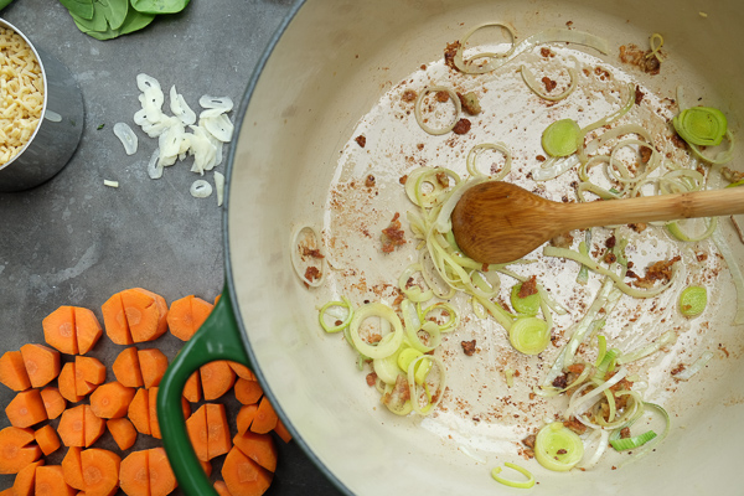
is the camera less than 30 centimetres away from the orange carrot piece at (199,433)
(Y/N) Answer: N
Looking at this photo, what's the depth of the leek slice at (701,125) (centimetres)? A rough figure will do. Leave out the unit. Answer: 37
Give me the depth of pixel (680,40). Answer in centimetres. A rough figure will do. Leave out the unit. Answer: 37
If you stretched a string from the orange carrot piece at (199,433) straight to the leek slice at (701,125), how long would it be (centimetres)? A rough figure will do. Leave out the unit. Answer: 31
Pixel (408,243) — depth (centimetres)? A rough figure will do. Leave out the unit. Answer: 38
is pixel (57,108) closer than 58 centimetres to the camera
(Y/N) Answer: Y
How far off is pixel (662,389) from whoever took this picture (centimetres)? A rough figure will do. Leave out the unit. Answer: 37
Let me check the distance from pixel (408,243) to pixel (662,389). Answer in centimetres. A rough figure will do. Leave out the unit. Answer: 15
